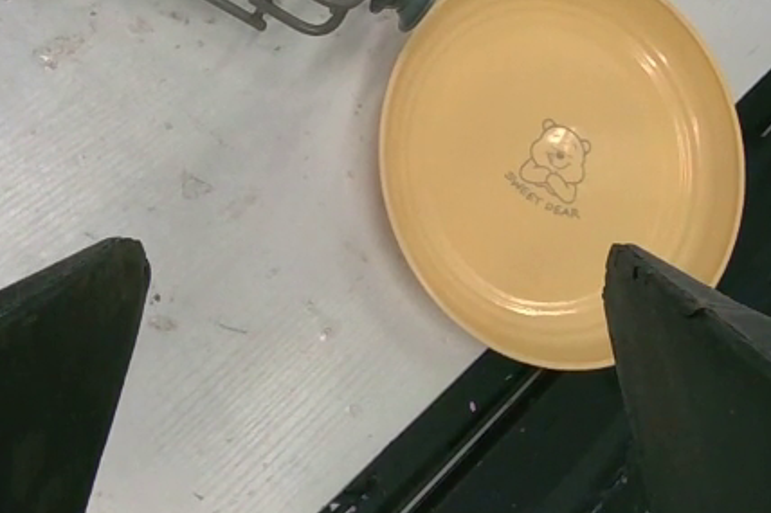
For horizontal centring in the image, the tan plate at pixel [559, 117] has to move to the left.
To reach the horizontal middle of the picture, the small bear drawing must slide left.
